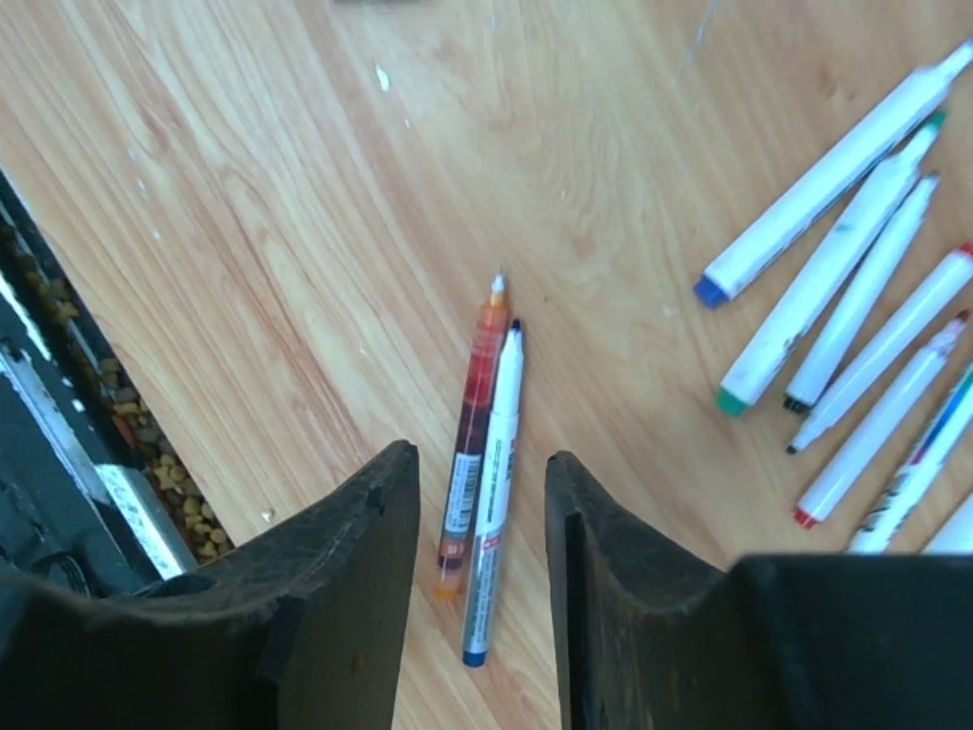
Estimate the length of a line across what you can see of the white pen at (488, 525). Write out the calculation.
Actual span ≈ 13.0 cm
Edges: (470, 664), (517, 319)
Apparent span = √((517 − 470)² + (664 − 319)²) = 348 px
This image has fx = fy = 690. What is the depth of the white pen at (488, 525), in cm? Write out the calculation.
Depth = focal length × actual span / apparent span = 690 × 13.0 / 348 = 25.8 cm
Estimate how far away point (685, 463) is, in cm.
24.3
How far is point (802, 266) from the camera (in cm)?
22.4
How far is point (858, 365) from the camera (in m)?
0.223
